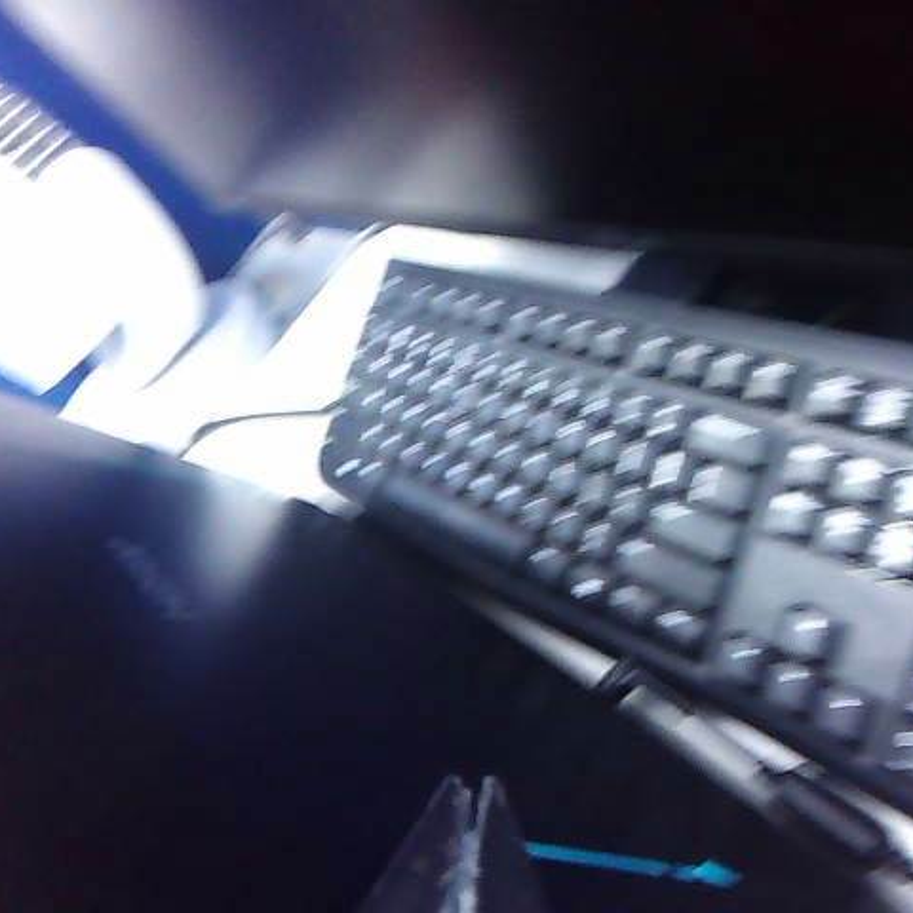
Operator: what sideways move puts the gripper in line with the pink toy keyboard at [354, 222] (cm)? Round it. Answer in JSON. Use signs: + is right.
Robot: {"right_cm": null}
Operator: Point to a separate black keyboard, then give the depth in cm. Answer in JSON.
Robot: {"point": [750, 552], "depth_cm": 30}
